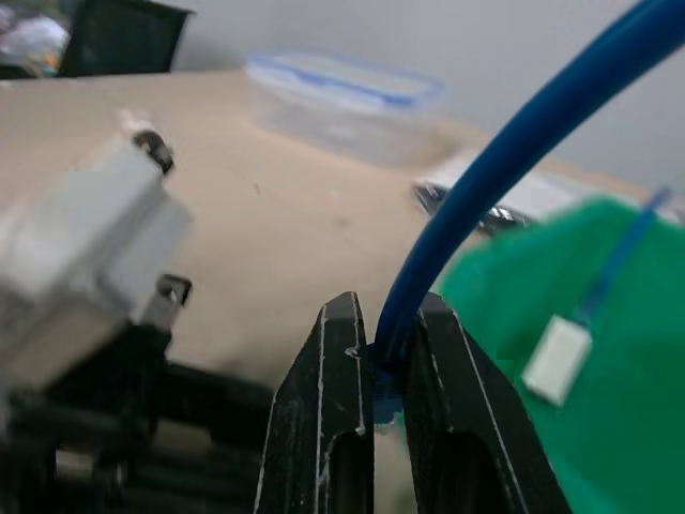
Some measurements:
1. whats closer to the camera point (x=286, y=105) or point (x=26, y=361)
a. point (x=26, y=361)
b. point (x=286, y=105)
a.
2. Compute the depth of point (x=445, y=338) in camera coordinates.
a. 72 millimeters
b. 148 millimeters
a.
3. Which is nearer to us in this shot, point (x=651, y=238) or point (x=163, y=333)?
a. point (x=651, y=238)
b. point (x=163, y=333)
b.
4. From the camera, how far is point (x=130, y=469)?
a. 107 millimeters
b. 66 millimeters
a.
5. What's the distance to point (x=412, y=468) from the camera position?
a. 155 millimeters
b. 71 millimeters
b.
6. How far does point (x=651, y=238) sit from point (x=26, y=361)?
a. 352 millimeters
b. 509 millimeters
c. 243 millimeters
c.
